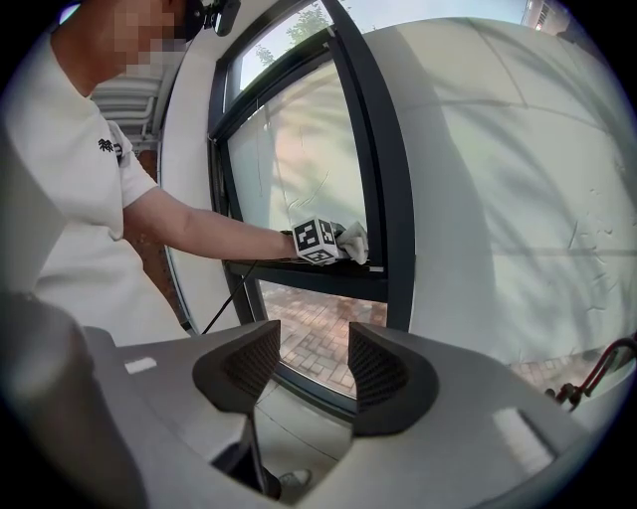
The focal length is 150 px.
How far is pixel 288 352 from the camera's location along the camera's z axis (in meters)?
1.139

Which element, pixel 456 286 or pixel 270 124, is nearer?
pixel 456 286

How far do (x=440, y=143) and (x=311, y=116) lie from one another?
437 millimetres

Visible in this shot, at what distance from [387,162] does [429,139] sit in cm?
15.7

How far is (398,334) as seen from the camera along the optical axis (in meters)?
0.070

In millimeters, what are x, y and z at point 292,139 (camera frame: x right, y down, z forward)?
(-98, -434, 514)

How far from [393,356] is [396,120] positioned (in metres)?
0.389

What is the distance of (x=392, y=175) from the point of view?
0.900ft

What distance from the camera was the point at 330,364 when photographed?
0.986 metres

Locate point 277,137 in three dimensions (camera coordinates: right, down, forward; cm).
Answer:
(-17.0, -47.8, 54.5)

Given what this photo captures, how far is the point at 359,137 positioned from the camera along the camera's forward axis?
0.291m

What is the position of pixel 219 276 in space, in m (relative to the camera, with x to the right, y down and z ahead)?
(-0.553, 0.154, 0.763)

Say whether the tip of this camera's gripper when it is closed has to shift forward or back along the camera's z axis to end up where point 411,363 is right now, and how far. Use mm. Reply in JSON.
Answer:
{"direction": "back", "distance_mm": 61}

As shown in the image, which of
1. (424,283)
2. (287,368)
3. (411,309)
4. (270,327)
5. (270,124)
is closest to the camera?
(270,327)

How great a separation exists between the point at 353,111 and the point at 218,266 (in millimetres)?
911

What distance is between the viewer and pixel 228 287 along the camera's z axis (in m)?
0.799

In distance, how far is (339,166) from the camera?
1.504ft

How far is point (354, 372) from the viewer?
0.271ft

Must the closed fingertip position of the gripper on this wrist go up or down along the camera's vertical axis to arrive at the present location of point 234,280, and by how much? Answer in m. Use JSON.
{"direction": "down", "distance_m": 0.131}

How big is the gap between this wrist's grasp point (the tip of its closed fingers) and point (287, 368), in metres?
1.005

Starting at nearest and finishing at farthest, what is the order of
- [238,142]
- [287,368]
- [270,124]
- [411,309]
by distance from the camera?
1. [411,309]
2. [270,124]
3. [238,142]
4. [287,368]

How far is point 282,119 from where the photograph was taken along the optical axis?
0.506 meters

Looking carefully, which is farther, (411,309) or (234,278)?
(234,278)

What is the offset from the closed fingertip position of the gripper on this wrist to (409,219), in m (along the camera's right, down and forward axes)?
(0.196, -0.115, 0.171)

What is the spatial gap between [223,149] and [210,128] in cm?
16.7

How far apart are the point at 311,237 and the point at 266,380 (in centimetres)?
23.2
